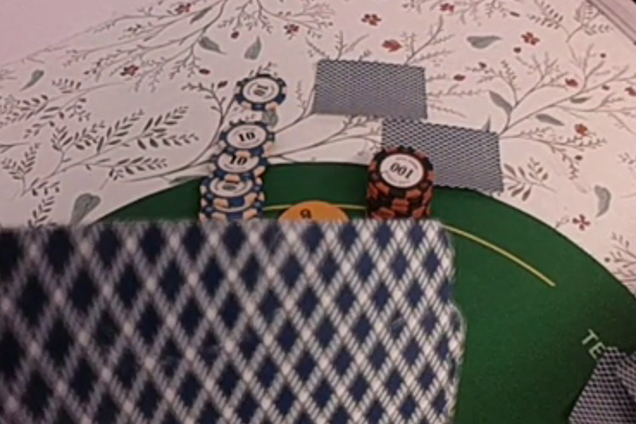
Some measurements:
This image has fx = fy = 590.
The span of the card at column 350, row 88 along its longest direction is 0.083 meters.
